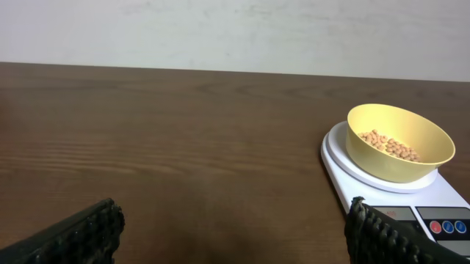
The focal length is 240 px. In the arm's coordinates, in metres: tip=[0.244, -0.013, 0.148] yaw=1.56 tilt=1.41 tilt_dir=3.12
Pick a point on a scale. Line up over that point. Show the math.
Scale: pixel (421, 202)
Where the gripper would land: below the image
Gap right in the image ≈ 0.229 m
Gap up in the image ≈ 0.122 m
Image right, in the arm's axes = (cos(yaw), sin(yaw)) = (cos(1.56), sin(1.56)) = (0.011, 1.000)
Image up, in the arm's axes = (-sin(yaw), cos(yaw)) = (-1.000, 0.011)
Move = gap right × image right + gap up × image up = 0.229 × (0.011, 1.000) + 0.122 × (-1.000, 0.011) = (-0.119, 0.230) m
Goal = tip + move = (0.244, -0.013) + (-0.119, 0.230) = (0.125, 0.217) m
Length of the move = √((-0.119)² + 0.230²) = 0.259 m
Lined up to begin with (within 0.02 m)? 0.259 ≥ 0.02, so no
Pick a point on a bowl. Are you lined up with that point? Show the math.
Bowl: pixel (400, 125)
Where the gripper would land: below the image
Gap right in the image ≈ 0.236 m
Gap up in the image ≈ 0.221 m
Image right, in the arm's axes = (cos(yaw), sin(yaw)) = (cos(1.56), sin(1.56)) = (0.011, 1.000)
Image up, in the arm's axes = (-sin(yaw), cos(yaw)) = (-1.000, 0.011)
Move = gap right × image right + gap up × image up = 0.236 × (0.011, 1.000) + 0.221 × (-1.000, 0.011) = (-0.218, 0.238) m
Goal = tip + move = (0.244, -0.013) + (-0.218, 0.238) = (0.026, 0.225) m
Length of the move = √((-0.218)² + 0.238²) = 0.323 m
Lined up (within 0.02 m)? 0.323 ≥ 0.02, so no
